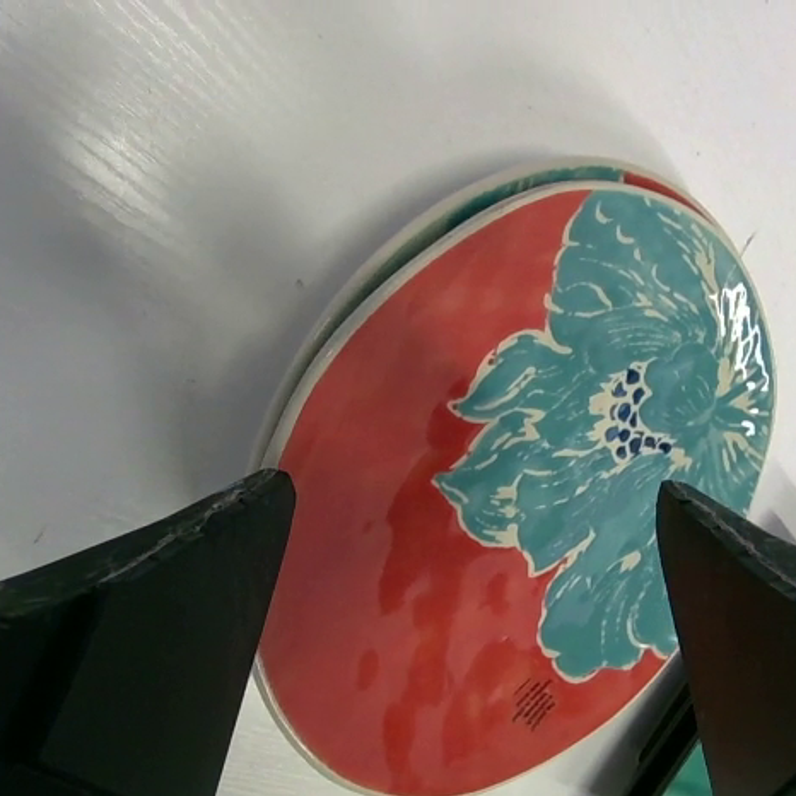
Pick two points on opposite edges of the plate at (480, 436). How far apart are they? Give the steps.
Actual span ≈ 20.3 cm
Edges: (349, 784), (652, 193)
Span in the image = √((652 - 349)² + (784 - 193)²) = 664 px
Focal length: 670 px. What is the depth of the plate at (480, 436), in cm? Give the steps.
Depth = focal length · actual span / span in the image = 670 · 20.3 / 664 = 20.5 cm
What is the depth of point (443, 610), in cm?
22.1
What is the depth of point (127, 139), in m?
0.149
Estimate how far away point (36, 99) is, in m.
0.138
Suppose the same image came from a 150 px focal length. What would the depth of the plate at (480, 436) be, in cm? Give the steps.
Depth = focal length · actual span / span in the image = 150 · 20.3 / 664 = 4.6 cm
